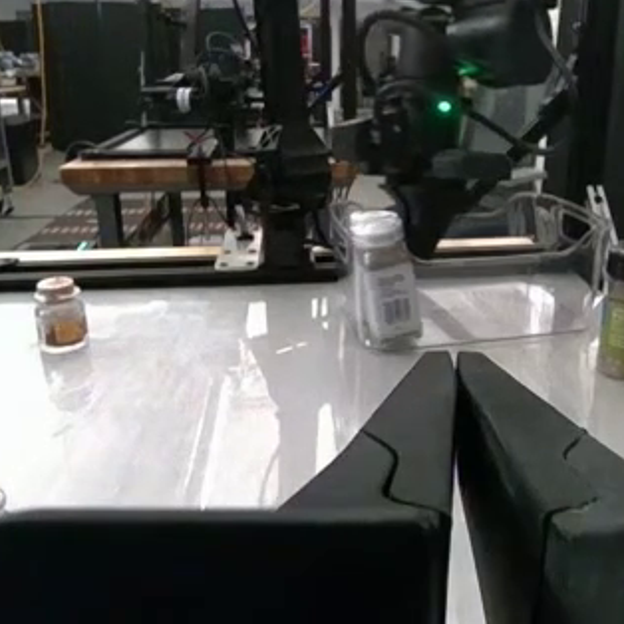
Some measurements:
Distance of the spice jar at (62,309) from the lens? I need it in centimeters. About 57.3 centimeters from the camera.
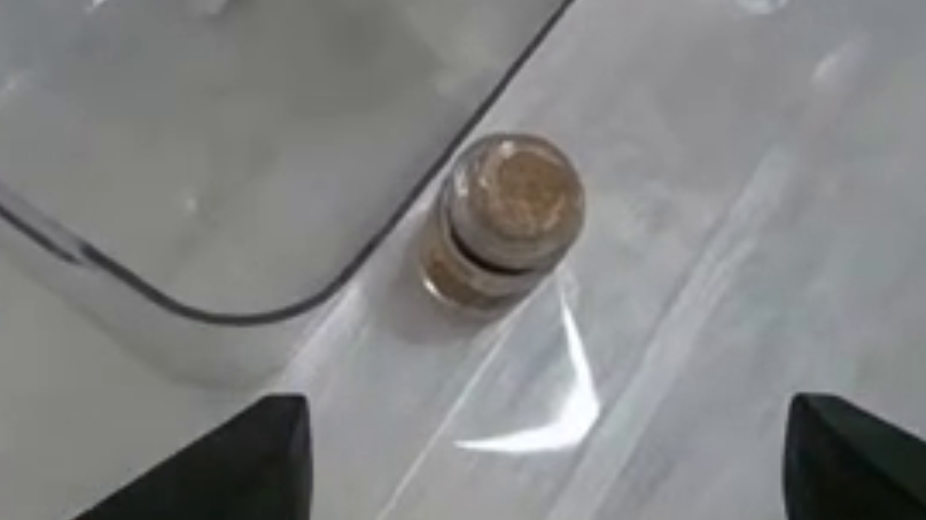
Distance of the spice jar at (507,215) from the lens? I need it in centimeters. About 30.3 centimeters from the camera.
